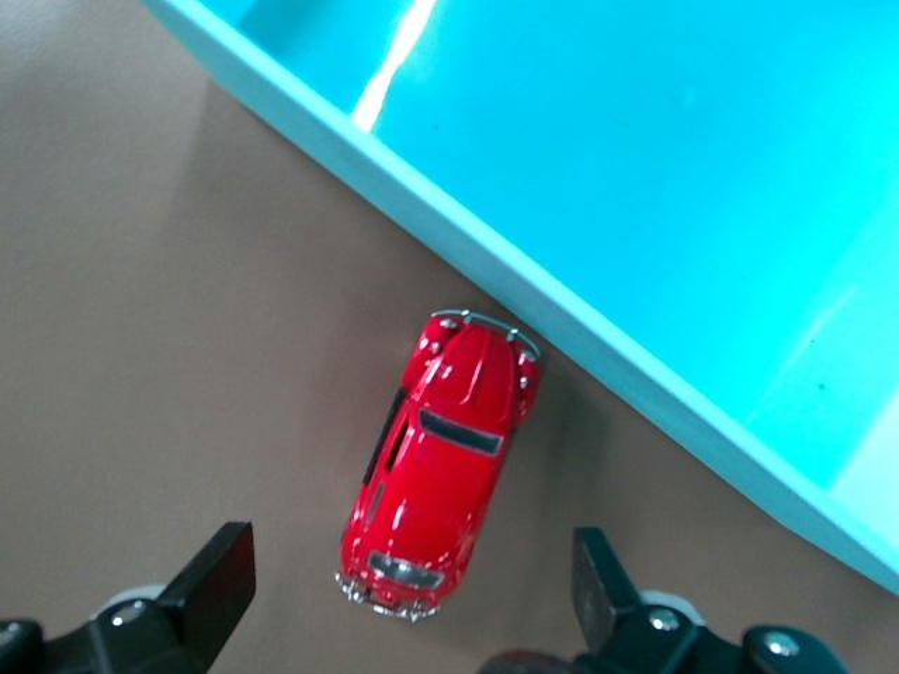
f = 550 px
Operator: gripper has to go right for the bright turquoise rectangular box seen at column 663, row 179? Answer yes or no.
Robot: Yes
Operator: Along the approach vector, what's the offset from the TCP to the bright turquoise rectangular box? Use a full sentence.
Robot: To be level with the bright turquoise rectangular box, the gripper must still advance 6.5 cm.
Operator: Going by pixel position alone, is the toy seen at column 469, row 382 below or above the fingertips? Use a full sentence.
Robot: The toy seen at column 469, row 382 appears above the fingertips in the photo.
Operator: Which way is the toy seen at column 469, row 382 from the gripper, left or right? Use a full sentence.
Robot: The toy seen at column 469, row 382 is positioned to the gripper's right.
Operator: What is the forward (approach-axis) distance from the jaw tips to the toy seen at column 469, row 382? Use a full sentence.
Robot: The axial distance from the jaws to the toy seen at column 469, row 382 is 2.0 cm.
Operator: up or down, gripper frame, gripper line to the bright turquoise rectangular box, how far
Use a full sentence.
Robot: From the hand camera's perspective, the bright turquoise rectangular box is offset from the gripper centerline by 11.7 cm up.
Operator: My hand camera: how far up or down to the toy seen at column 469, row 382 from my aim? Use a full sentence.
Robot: In the gripper's own frame, the toy seen at column 469, row 382's up/down displacement from the approach line is 4.3 cm up.
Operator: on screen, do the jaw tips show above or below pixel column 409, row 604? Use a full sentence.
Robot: In the image, the jaw tips are above pixel column 409, row 604.
